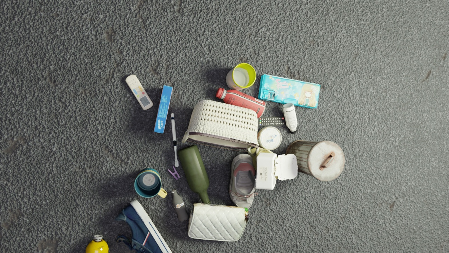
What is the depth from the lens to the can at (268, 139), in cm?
117.0
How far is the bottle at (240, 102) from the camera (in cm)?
113.6
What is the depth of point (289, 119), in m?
1.155
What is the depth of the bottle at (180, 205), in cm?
110.7
